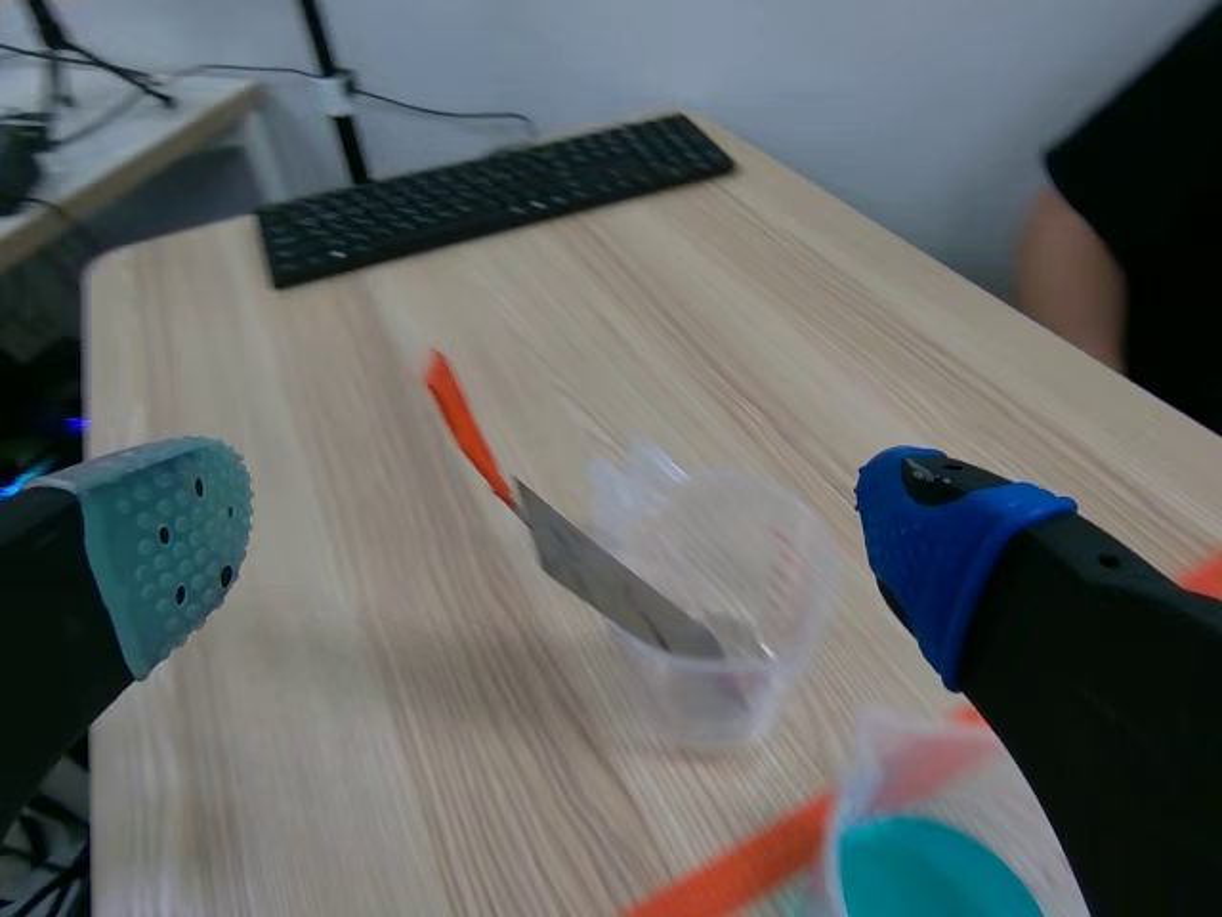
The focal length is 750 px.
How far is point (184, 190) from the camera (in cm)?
95.3
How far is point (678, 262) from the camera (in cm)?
59.2
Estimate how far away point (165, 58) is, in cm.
88.7
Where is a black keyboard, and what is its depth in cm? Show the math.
Location: (354, 228)
Edges: (266, 250), (706, 139)
Size in the image = sqrt((706 - 266)^2 + (250 - 139)^2) = 454 px
True size ≈ 40.9 cm
Distance = focal length * true size / size in the image = 750 * 40.9 / 454 = 67.6 cm
